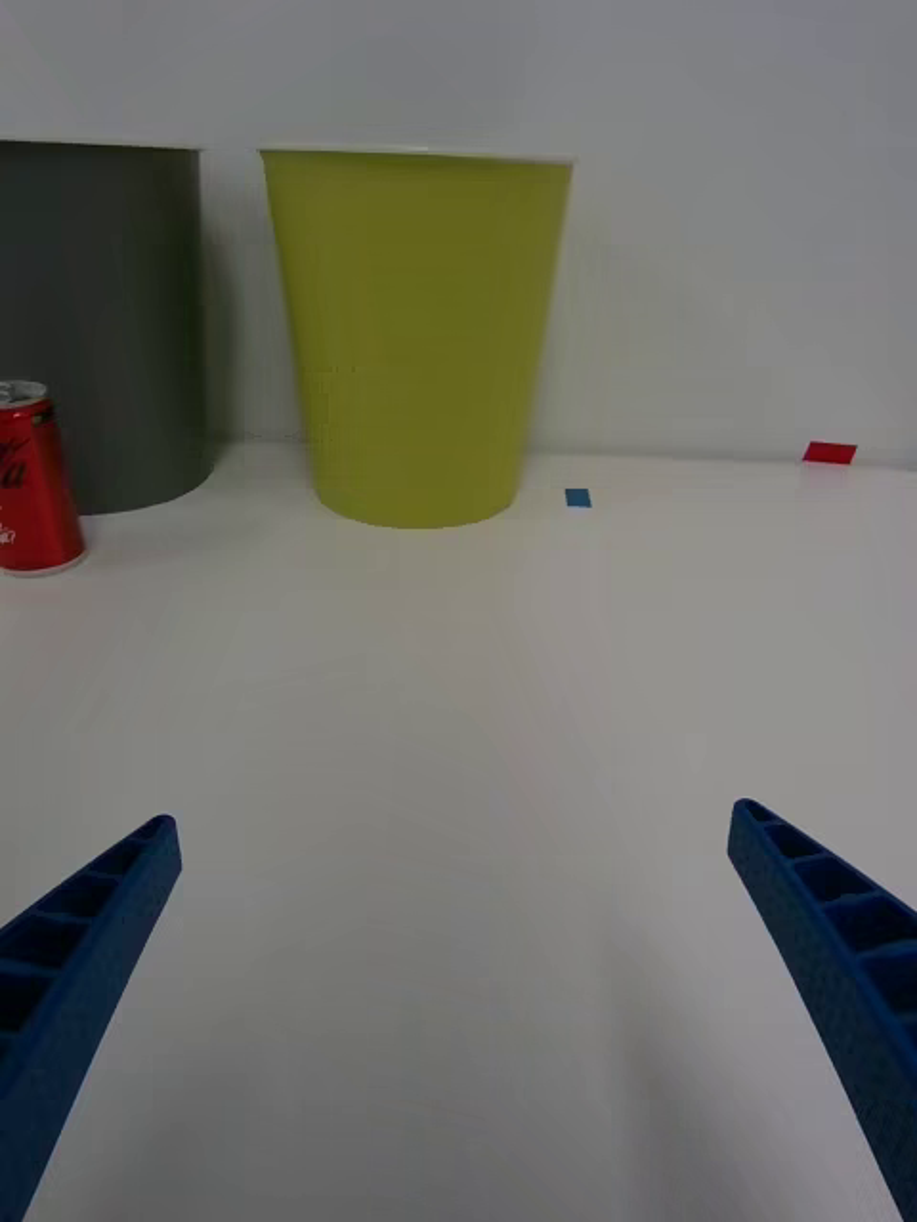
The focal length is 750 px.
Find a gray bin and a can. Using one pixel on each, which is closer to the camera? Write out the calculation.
Gray bin: at (107, 327), depth ~ 47.0 cm
Can: at (33, 503), depth ~ 42.6 cm
Comparison: 42.6 < 47.0
Answer: can
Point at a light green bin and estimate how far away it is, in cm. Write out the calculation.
Pixel: (417, 335)
Edges: (405, 528), (415, 152)
Span in pixels = sqrt((415 - 405)**2 + (528 - 152)**2) = 376 px
Physical span ~ 22.9 cm
Distance = focal length * physical span / span in pixels = 750 * 22.9 / 376 = 45.7 cm
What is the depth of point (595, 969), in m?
0.242
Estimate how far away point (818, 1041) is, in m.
0.223
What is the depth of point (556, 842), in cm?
28.6
